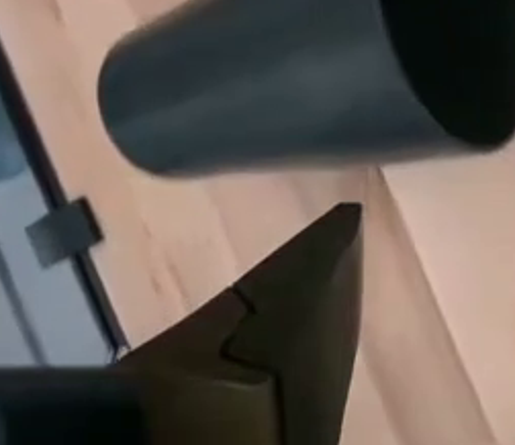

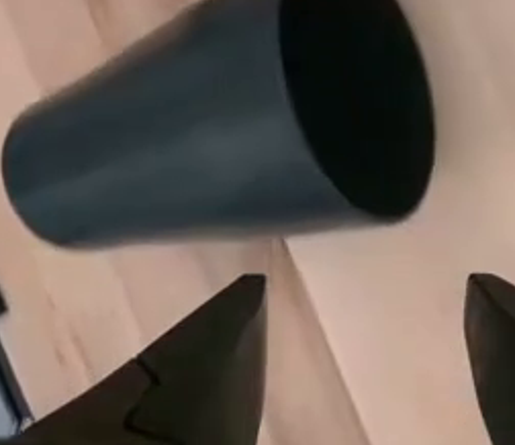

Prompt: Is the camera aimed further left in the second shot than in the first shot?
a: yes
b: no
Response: b

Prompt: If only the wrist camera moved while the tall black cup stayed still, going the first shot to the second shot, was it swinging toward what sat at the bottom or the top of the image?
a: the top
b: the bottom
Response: a

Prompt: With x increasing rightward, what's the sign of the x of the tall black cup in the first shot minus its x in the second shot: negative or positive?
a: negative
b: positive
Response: b

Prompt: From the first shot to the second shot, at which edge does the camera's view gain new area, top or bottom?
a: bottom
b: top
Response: b

